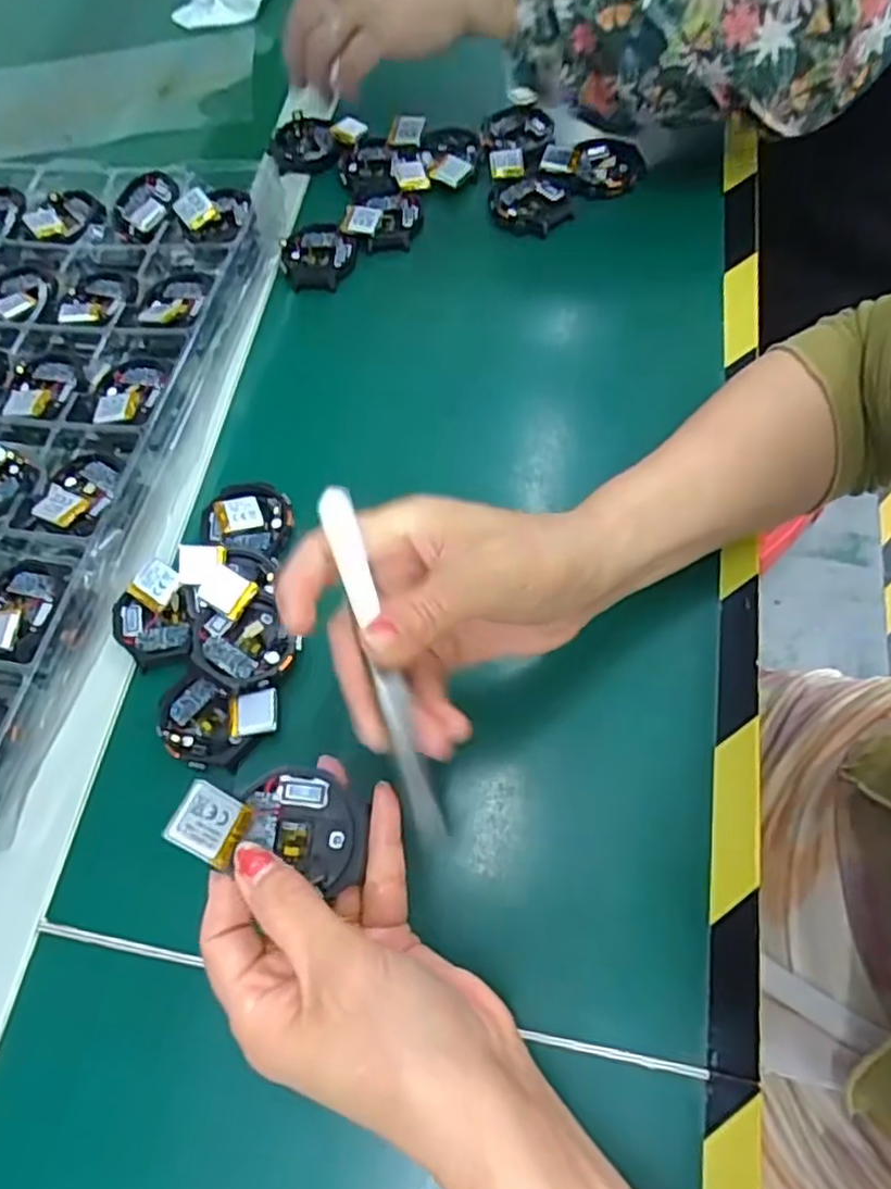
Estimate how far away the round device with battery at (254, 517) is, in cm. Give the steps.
Edges: (202, 521), (295, 521)
Real size ≈ 5.0 cm
Size in the image = 295 − 202 = 93 px
Focal length ≈ 730 px
Depth = focal length × real size ÷ size in the image = 730 × 5.0 ÷ 93 = 39.2 cm
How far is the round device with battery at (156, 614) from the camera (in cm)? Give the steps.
Edges: (152, 560), (151, 667)
Real size ≈ 5.5 cm
Size in the image = √((152 − 151)² + (667 − 560)²) = 107 px
Depth = focal length × real size ÷ size in the image = 730 × 5.5 ÷ 107 = 37.5 cm
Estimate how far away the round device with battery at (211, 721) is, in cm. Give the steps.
Edges: (158, 722), (279, 722)
Real size ≈ 5.7 cm
Size in the image = 279 − 158 = 121 px
Depth = focal length × real size ÷ size in the image = 730 × 5.7 ÷ 121 = 34.4 cm
